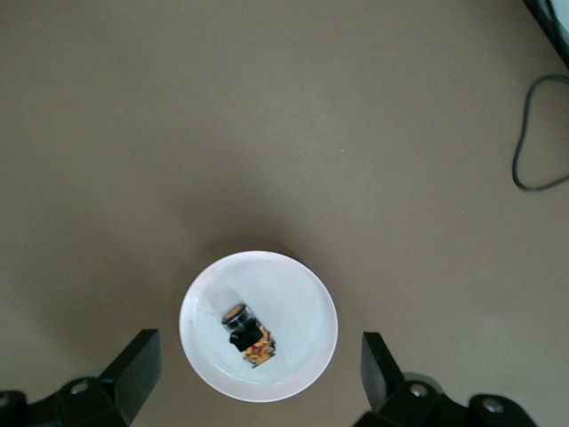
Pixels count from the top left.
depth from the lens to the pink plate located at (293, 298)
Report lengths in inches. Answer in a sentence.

From where the picture was taken, the pink plate located at (293, 298) is about 16.3 inches away.

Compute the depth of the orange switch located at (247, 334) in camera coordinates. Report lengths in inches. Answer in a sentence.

The range from the camera to the orange switch located at (247, 334) is 15.4 inches.

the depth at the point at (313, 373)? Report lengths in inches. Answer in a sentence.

The point at (313, 373) sits 16.3 inches from the camera.

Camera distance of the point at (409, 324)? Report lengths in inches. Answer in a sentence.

From where the picture was taken, the point at (409, 324) is about 16.5 inches away.

